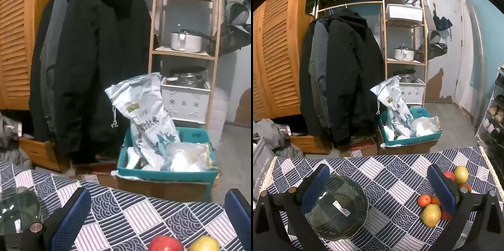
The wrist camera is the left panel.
farther object (point 244,171 | point 172,175): point 244,171
depth to point 178,183 (centimeters): 57.7
point 115,111 distance to camera (centimeters): 62.7
point 205,126 or point 134,198 in front: point 134,198
measured depth of point 115,82 (centimeters): 68.0
